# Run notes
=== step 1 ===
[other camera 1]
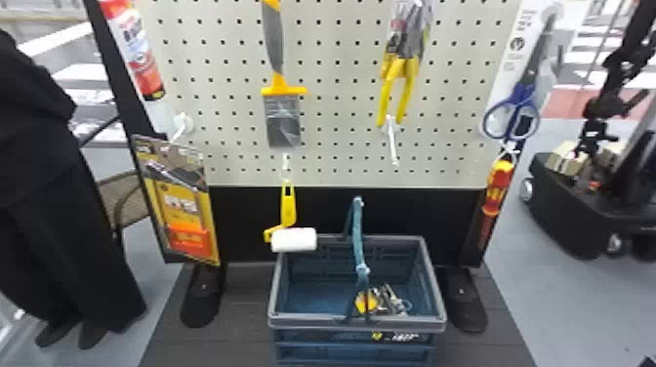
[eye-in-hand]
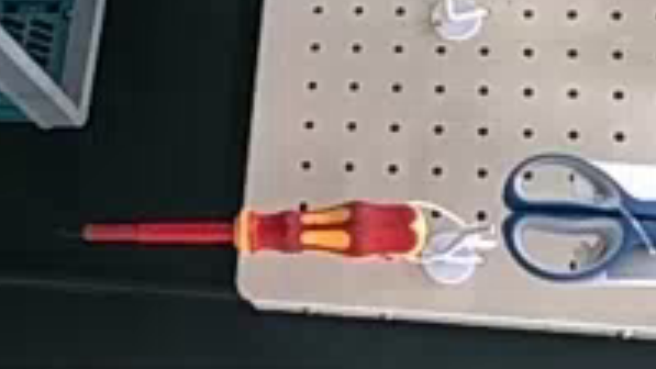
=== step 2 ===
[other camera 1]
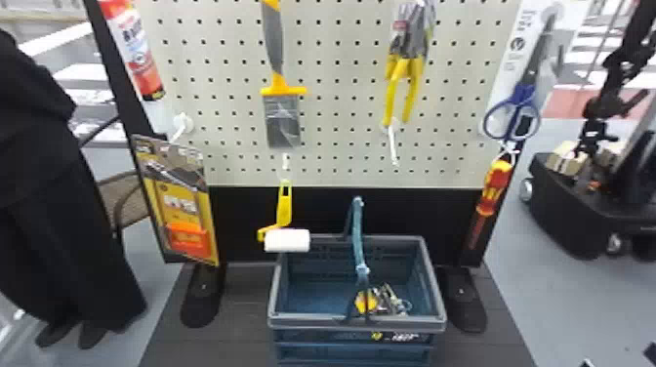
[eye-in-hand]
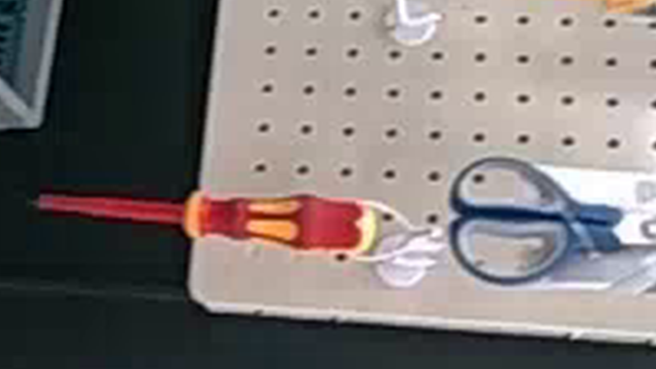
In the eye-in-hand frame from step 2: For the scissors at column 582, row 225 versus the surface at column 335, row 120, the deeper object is the surface at column 335, row 120.
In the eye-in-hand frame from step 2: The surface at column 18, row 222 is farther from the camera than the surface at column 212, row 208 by 11.7 centimetres.
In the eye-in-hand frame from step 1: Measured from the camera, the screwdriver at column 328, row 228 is 37.7 centimetres away.
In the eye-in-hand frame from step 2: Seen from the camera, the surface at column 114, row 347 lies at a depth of 48.6 centimetres.
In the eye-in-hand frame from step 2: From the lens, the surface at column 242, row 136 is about 49.3 centimetres away.
